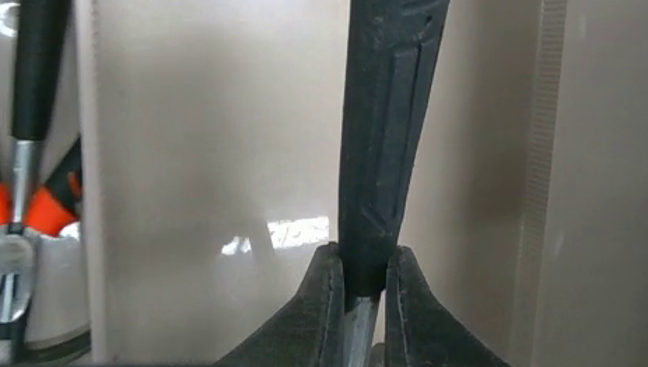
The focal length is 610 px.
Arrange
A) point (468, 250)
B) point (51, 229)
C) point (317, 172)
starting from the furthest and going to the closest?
point (51, 229), point (468, 250), point (317, 172)

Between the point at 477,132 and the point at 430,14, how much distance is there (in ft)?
0.46

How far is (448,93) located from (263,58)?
69mm

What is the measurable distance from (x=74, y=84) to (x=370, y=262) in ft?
0.72

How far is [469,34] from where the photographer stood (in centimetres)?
21.7

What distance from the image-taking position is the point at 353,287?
12.0 centimetres

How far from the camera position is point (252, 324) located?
0.701 feet

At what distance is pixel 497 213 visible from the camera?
0.774 ft

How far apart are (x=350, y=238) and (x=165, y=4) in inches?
4.15

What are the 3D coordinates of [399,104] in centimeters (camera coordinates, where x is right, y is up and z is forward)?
(1.3, 1.3, 10.2)

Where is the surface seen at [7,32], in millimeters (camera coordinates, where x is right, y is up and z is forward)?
(-140, 67, 281)

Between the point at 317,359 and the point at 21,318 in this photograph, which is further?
the point at 21,318

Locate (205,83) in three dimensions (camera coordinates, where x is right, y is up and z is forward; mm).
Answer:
(-37, 31, 193)

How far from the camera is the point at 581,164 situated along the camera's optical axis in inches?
5.98

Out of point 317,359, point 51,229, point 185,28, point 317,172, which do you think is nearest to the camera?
point 317,359

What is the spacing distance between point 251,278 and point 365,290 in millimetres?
96

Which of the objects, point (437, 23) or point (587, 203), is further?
point (587, 203)

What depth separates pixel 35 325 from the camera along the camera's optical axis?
31.1 centimetres

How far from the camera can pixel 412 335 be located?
89 millimetres

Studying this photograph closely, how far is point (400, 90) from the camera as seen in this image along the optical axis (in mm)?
100

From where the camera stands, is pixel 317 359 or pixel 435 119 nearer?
pixel 317 359

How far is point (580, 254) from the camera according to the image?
0.15 m

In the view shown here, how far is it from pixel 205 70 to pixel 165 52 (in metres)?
0.01
